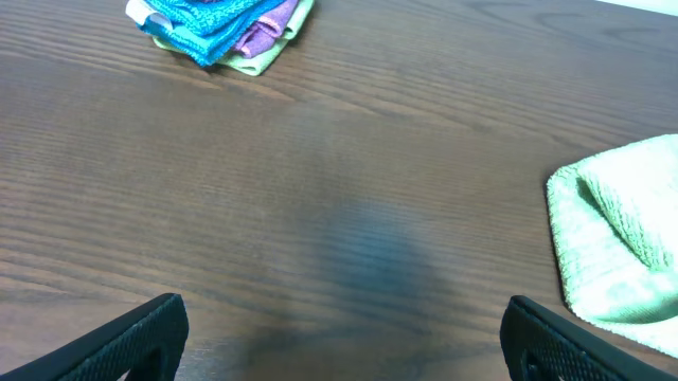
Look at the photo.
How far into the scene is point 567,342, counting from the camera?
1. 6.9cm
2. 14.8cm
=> 1. 6.9cm
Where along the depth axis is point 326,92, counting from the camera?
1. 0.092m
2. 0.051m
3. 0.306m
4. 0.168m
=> 3. 0.306m
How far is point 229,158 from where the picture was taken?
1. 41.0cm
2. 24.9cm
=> 2. 24.9cm
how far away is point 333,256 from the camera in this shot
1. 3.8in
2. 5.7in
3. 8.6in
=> 3. 8.6in
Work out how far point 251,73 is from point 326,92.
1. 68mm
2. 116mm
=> 1. 68mm
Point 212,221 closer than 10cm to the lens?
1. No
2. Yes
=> 1. No
